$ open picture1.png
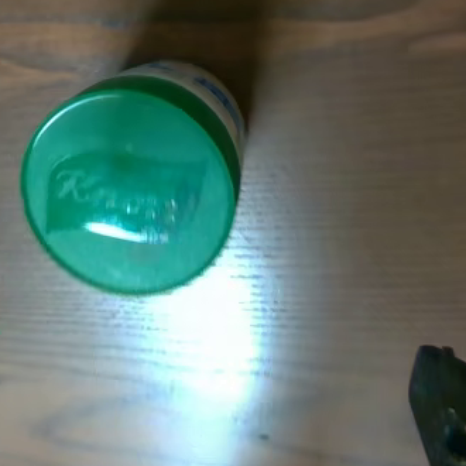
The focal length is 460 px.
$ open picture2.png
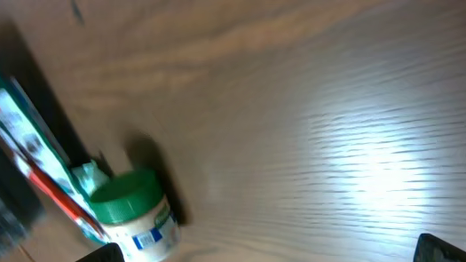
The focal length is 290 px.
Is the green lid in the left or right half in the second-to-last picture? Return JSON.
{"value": "left"}
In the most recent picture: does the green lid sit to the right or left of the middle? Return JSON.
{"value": "left"}
